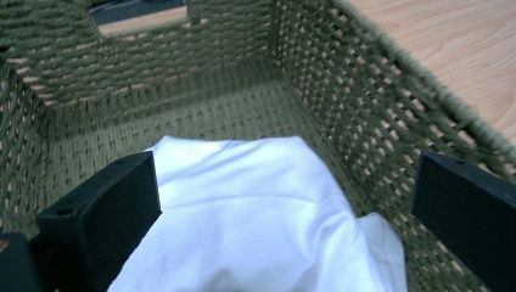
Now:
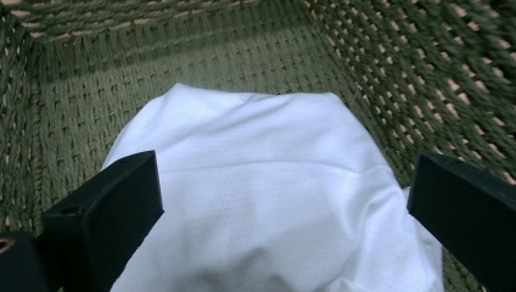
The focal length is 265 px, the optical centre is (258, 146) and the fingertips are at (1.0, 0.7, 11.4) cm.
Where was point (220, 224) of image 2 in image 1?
[193, 251]
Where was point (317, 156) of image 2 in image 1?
[279, 190]
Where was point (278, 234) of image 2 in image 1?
[241, 256]
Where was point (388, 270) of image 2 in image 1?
[342, 286]
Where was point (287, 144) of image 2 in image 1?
[254, 181]
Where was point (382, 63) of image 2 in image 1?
[336, 109]
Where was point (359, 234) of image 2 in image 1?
[314, 254]
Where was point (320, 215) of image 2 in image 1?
[279, 240]
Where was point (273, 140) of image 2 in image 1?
[242, 179]
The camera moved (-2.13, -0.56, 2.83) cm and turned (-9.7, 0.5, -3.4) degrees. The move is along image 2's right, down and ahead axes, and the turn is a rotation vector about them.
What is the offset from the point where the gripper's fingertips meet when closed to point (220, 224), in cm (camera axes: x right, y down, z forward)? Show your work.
Match in image 1: (193, 251)
Lens distortion: small
Corrected for the turn = (193, 251) rotated by (9.7, -0.5, 3.4) degrees = (189, 198)
Disparity in x = 189 − 220 = -31 px
Pixels from centre = 189 − 258 = -69 px
Depth = (focal length × move right − pixels from centre × move ahead) / disparity = (265 × (-2.13) − (-69) × 2.83) / (-31) = (-564.45 − (-195.27)) / (-31) = -369.18 / (-31) = 11.9 cm
Right of the camera = (x − centre x) × depth / focal length = (220 − 258) × 11.9 / 265 = -1.7 cm
Down from the camera = (y − centre y) × depth / focal length = (224 − 146) × 11.9 / 265 = 3.5 cm
From the fingertips = (right, down, depth) − fingertips = (-1.7, 3.5, 11.9) − (1.0, 0.7, 11.4) = (-2.7, 2.8, 0.5) cm
Is that point where the fingertips would close? no
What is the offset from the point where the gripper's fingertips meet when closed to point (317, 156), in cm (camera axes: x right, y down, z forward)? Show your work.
Match in image 1: (279, 190)
Lens distortion: small
Corrected for the turn = (279, 190) rotated by (9.7, -0.5, 3.4) degrees = (275, 146)
Disparity in x = 275 − 317 = -42 px
Pixels from centre = 275 − 258 = 17 px
Depth = (focal length × move right − pixels from centre × move ahead) / disparity = (265 × (-2.13) − 17 × 2.83) / (-42) = (-564.45 − 48.11) / (-42) = -612.56 / (-42) = 14.6 cm
Right of the camera = (x − centre x) × depth / focal length = (317 − 258) × 14.6 / 265 = 3.3 cm
Down from the camera = (y − centre y) × depth / focal length = (156 − 146) × 14.6 / 265 = 0.6 cm
From the fingertips = (right, down, depth) − fingertips = (3.3, 0.6, 14.6) − (1.0, 0.7, 11.4) = (2.3, -0.1, 3.2) cm
Is that point where the fingertips would close? no
